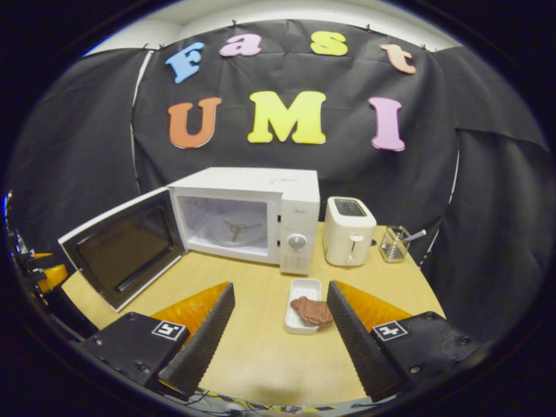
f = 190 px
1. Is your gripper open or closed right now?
Your gripper is open.
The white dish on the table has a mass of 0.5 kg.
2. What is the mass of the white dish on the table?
The white dish has a mass of 0.5 kg.
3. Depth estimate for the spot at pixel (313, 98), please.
About 716 mm.
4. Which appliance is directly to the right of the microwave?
A white toaster
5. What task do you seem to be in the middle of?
Putting food in the microwave
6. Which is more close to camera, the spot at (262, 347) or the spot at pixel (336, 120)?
The spot at (262, 347).
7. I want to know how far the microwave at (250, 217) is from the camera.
About 696 mm.
